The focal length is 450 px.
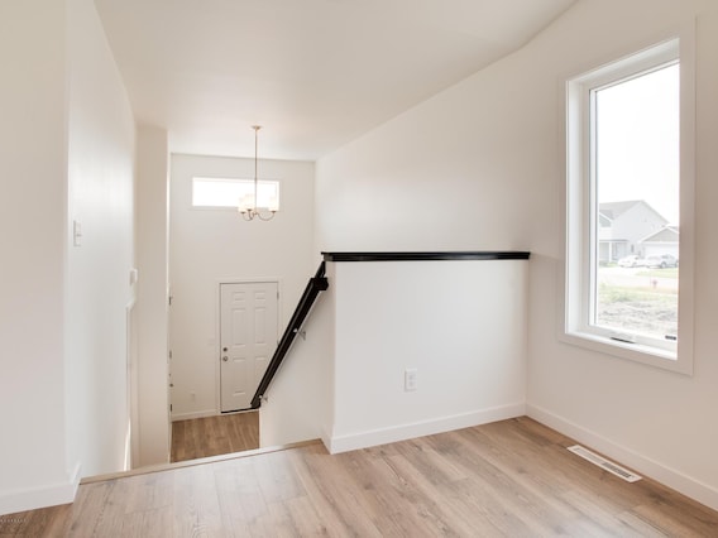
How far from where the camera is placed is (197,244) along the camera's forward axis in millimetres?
6888

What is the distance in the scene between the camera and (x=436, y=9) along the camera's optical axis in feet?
8.67

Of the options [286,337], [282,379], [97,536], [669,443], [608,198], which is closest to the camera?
[97,536]

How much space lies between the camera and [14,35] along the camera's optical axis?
1.85 meters

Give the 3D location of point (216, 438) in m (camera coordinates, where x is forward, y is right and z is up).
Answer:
(6.39, -2.02, -2.42)

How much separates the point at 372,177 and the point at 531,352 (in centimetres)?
305

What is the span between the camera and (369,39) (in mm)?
2993

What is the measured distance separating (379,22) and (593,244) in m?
1.87

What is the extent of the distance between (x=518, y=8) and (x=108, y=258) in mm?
3021

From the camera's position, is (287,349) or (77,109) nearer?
(77,109)

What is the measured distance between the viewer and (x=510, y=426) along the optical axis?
282 centimetres

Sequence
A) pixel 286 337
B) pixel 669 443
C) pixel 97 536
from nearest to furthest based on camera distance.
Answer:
pixel 97 536, pixel 669 443, pixel 286 337

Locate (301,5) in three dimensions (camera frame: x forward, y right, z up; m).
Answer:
(2.59, -0.33, 1.52)

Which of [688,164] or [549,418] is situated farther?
[549,418]

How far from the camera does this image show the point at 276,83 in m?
3.74

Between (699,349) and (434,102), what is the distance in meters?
2.89

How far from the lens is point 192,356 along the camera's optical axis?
6.93 meters

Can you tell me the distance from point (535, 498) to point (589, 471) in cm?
44

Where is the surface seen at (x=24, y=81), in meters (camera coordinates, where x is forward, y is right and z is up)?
(1.87, -1.40, 0.78)

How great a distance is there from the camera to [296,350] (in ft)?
11.5

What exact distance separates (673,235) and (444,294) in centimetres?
119

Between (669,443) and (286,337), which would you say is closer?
(669,443)

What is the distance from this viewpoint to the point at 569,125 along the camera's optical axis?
2671mm
